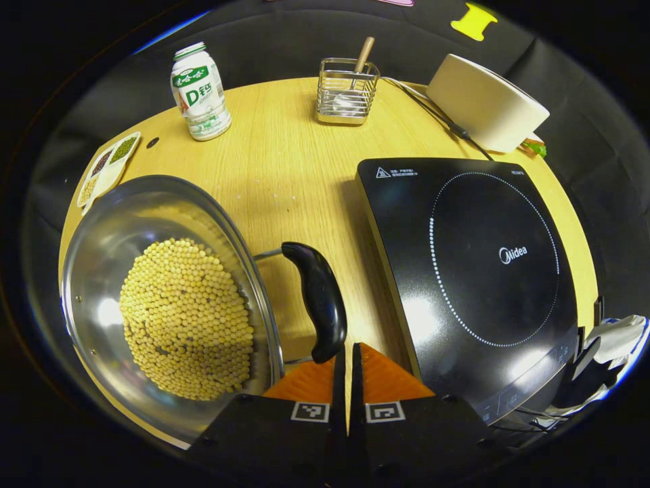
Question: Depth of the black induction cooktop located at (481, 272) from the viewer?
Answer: ~140 mm

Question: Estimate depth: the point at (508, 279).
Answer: ~136 mm

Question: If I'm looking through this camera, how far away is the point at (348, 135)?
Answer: ~264 mm

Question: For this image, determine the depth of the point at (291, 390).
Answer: ~79 mm

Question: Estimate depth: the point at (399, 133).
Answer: ~271 mm

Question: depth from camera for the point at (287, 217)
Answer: ~217 mm

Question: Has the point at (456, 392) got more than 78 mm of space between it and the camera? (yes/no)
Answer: yes

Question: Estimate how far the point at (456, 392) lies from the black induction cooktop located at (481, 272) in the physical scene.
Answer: ~115 mm

